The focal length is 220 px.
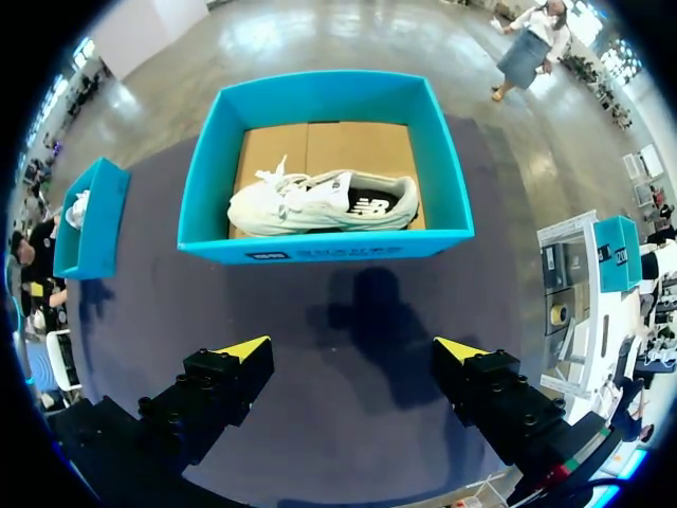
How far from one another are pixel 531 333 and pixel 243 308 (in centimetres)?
60.4

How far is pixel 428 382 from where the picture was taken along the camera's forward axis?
34.4 centimetres

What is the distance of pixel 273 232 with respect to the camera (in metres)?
0.307

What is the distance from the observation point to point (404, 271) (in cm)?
37.0

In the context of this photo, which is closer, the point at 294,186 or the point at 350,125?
the point at 294,186

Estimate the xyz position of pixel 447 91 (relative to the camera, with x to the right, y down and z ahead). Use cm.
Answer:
(27.3, -48.8, 46.4)

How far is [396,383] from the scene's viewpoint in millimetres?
341

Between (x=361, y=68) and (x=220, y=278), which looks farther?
(x=361, y=68)

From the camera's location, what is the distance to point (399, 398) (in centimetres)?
33.7

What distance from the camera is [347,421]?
326 mm

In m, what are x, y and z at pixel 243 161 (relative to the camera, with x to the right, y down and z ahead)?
(-0.219, -0.197, 0.376)

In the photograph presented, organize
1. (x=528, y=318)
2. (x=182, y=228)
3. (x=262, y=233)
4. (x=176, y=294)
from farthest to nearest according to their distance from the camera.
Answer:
(x=528, y=318), (x=176, y=294), (x=262, y=233), (x=182, y=228)

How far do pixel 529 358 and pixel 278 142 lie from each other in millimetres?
730

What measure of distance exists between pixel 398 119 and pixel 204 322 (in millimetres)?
555

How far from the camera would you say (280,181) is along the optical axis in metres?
0.273

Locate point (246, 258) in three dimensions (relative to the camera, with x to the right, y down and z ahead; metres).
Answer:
(-0.158, -0.002, 0.305)

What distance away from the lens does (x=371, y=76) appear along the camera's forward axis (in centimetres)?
28.1

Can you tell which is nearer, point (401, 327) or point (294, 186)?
point (294, 186)

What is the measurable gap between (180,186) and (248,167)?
0.603 ft

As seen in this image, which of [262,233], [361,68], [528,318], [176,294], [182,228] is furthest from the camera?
[361,68]

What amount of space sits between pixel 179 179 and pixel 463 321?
0.673 metres

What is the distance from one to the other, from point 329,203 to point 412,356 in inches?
11.08

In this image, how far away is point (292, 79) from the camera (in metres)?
0.275
